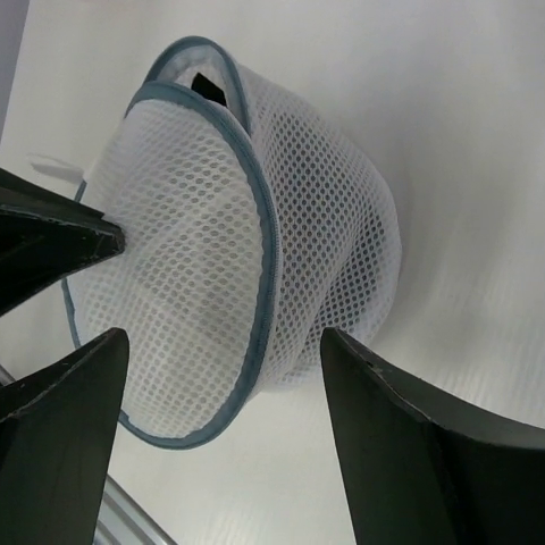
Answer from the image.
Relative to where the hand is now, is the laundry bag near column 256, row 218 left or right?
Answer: right
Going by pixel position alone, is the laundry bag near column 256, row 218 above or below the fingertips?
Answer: above
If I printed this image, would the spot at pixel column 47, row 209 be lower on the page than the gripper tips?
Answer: no
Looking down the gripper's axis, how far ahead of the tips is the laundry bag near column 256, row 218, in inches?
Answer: 1.6
